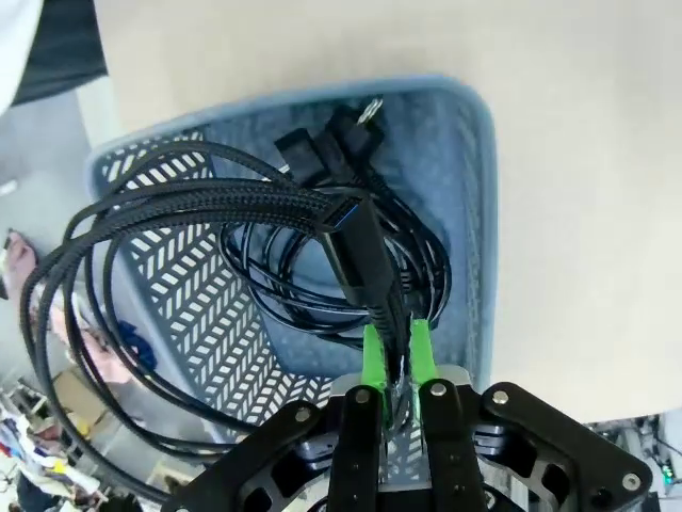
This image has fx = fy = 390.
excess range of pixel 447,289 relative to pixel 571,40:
9.3 cm
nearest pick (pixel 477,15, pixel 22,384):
pixel 477,15
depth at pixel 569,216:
26.0 cm
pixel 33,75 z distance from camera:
28.8 cm
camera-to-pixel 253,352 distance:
37.0 cm
